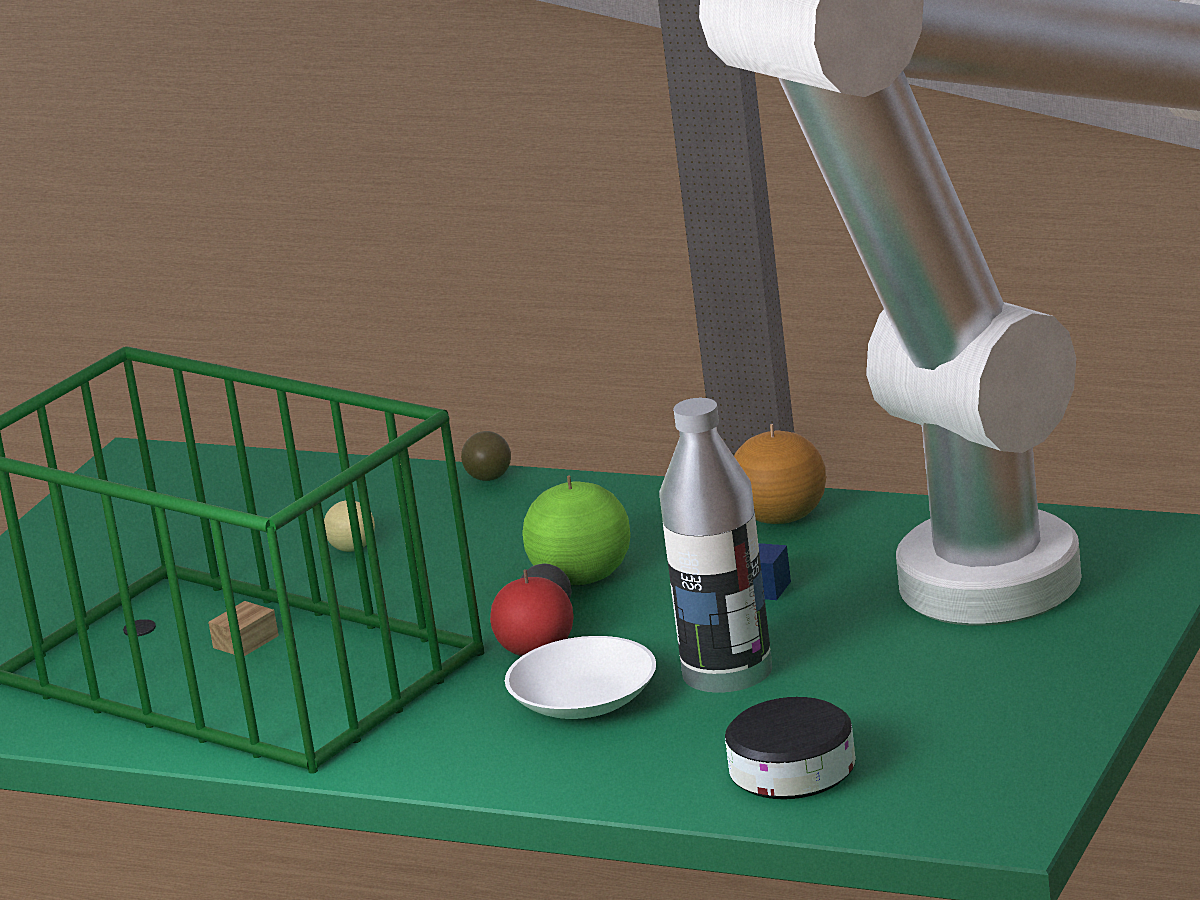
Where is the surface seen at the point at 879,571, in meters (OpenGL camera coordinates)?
(0.206, -0.090, -2.822)

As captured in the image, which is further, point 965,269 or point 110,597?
point 110,597

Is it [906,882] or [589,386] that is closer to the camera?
[906,882]

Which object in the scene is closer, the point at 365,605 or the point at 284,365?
the point at 365,605

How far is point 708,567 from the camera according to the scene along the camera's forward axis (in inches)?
103.94

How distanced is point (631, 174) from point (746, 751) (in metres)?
3.199

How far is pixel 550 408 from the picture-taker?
4924 millimetres

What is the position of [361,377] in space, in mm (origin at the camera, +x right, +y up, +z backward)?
(-317, 96, -5093)

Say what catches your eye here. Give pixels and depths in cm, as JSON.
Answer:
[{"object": "bottle", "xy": [713, 558], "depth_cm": 263.7}, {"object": "bowl", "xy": [581, 676], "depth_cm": 271.9}]

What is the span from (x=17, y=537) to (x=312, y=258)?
2.793 m

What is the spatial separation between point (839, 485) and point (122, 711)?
1.973 metres

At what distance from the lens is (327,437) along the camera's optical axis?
4926mm

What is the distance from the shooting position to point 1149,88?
2721 millimetres

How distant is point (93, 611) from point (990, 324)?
72.9cm

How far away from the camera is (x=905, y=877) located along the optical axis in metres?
2.457

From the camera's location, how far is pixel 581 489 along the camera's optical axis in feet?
9.317

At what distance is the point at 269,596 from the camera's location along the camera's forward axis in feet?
9.481

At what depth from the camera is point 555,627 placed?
8.984 ft
